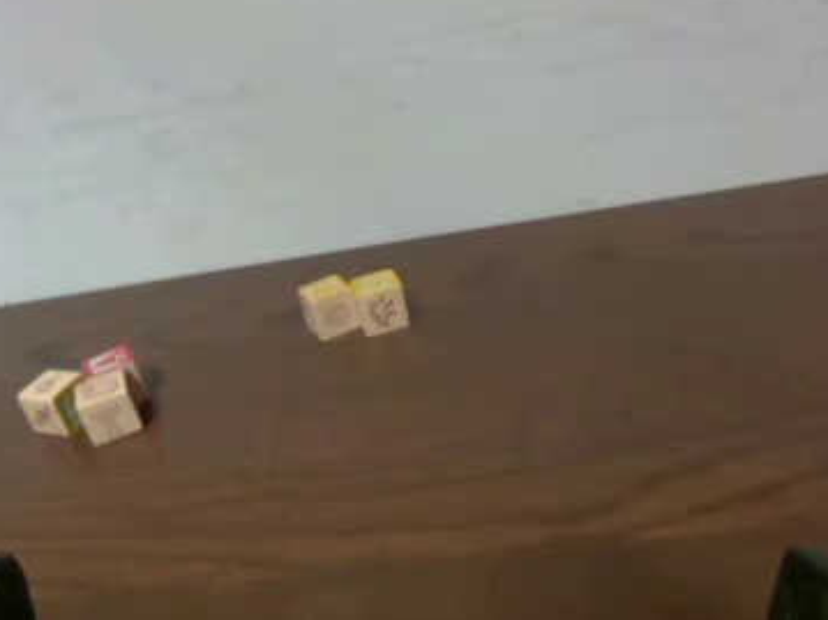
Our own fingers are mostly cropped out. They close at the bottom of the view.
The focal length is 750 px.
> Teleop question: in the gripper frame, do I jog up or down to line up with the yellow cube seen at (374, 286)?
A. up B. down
B
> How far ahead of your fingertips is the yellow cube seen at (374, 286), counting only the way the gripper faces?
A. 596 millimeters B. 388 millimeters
B
